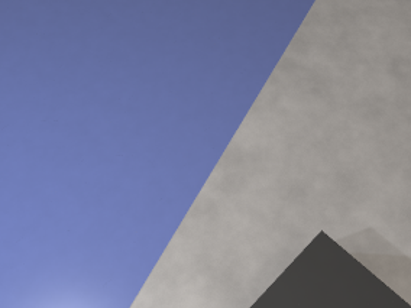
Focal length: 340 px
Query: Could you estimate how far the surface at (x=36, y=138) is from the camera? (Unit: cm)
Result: 166.6 cm
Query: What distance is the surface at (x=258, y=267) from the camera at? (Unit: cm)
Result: 37.0 cm
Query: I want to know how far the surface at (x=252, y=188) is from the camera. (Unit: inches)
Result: 16.9 in
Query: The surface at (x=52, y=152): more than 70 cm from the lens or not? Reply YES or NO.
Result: YES
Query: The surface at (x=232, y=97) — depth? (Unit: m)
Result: 1.719 m
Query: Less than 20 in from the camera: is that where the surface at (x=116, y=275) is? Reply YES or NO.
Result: NO
